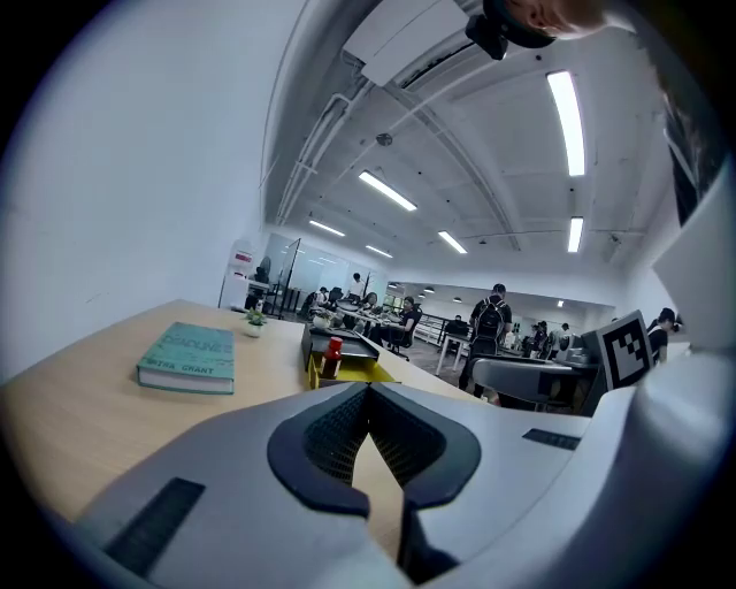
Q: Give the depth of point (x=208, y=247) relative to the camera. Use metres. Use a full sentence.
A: Measured from the camera, point (x=208, y=247) is 0.991 m away.
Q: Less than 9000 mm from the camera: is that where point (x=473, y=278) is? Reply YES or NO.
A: YES
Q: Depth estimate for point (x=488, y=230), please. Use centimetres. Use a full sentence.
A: Looking through the camera, point (x=488, y=230) is about 413.6 cm away.
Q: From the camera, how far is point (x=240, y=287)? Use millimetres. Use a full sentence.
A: The range from the camera to point (x=240, y=287) is 1893 mm.
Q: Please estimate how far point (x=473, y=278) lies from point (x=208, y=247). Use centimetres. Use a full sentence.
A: The real-world distance between point (x=473, y=278) and point (x=208, y=247) is approximately 618.9 cm.
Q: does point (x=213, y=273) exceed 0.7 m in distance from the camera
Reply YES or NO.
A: YES
